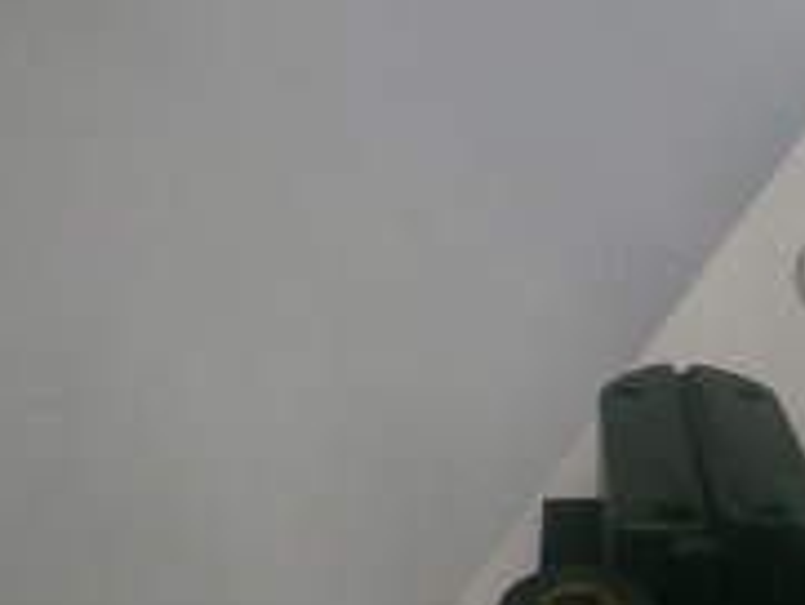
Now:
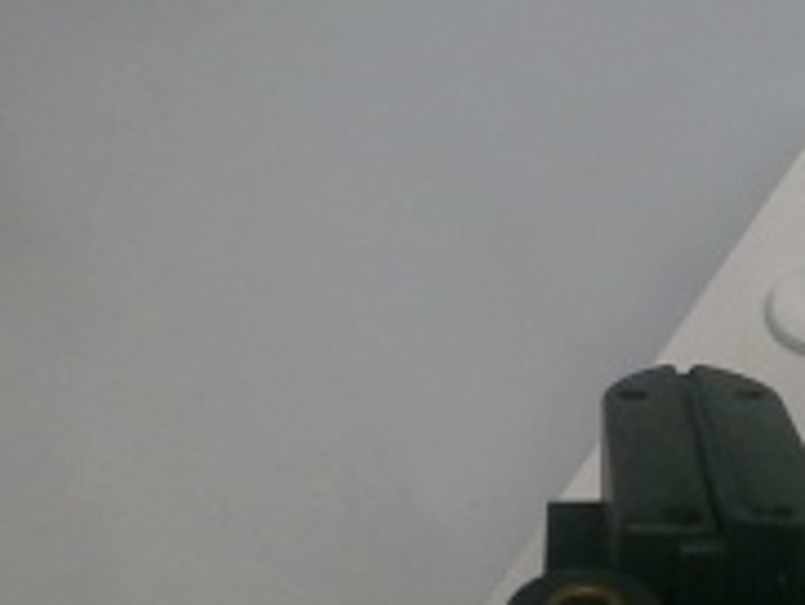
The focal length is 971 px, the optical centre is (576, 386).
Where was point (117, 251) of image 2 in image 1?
out of view
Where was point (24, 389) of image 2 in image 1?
[129, 114]
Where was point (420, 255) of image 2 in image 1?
out of view
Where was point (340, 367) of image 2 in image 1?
[465, 105]
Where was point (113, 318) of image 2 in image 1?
[219, 44]
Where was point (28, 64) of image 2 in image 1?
out of view
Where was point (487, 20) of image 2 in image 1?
out of view
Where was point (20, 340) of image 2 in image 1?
[121, 63]
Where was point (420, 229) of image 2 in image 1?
out of view
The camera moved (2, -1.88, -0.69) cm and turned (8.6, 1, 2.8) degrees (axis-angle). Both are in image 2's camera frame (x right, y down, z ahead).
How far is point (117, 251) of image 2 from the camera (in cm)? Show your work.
Match in image 1: out of view, so can't triangulate
Estimated depth ≈ 19.6 cm
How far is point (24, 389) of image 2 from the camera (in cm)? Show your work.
Match in image 1: (129, 114)
Lens distortion: small
With the camera's turn undone = (129, 114) rotated by (-8.6, -1, -2.8) degrees = (112, 286)
Disparity in y = 286 - 389 = -103 px
Pixels from centre = 286 - 386 = -100 px
Depth = (focal length * move down - pixels from centre * move ahead) / disparity = (971 * (-1.88) - (-100) * (-0.69)) / (-103) = (-1825.48 - 69) / (-103) = -1894.48 / (-103) = 18.4 cm
